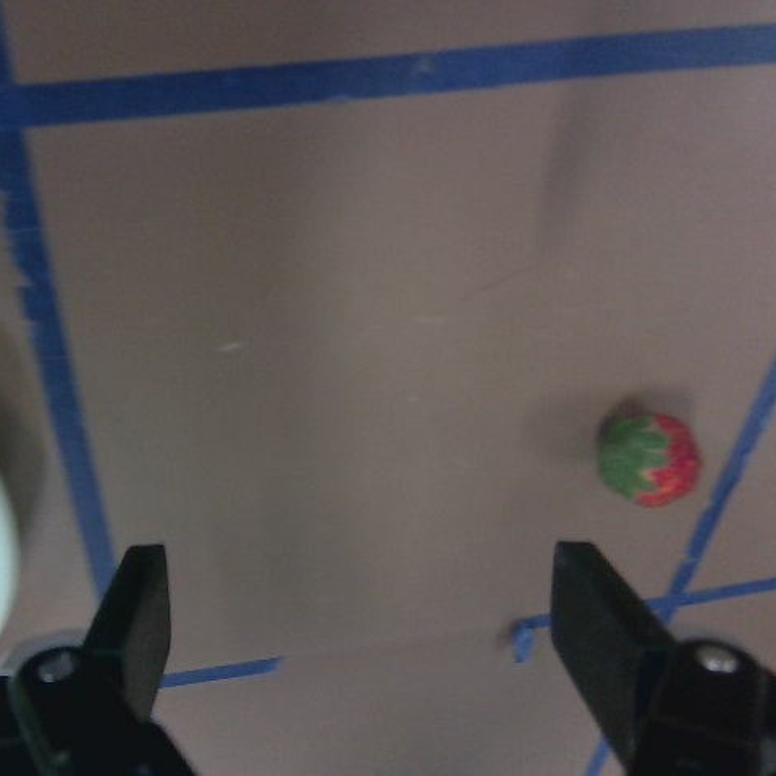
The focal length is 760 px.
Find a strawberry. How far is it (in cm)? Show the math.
Location: (650, 461)
Endpoints: (649, 413), (649, 505)
Size in pixels = 505 - 413 = 92 px
True size ≈ 3.0 cm
Depth = focal length · true size / size in pixels = 760 · 3.0 / 92 = 24.8 cm
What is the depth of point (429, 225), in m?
0.206
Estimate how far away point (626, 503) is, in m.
0.290
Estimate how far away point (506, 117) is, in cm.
19.1
